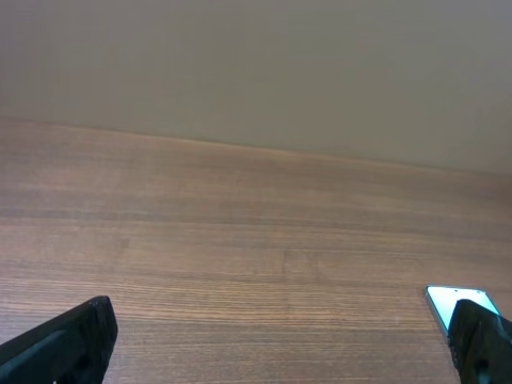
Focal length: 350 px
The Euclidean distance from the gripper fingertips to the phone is 32 cm.
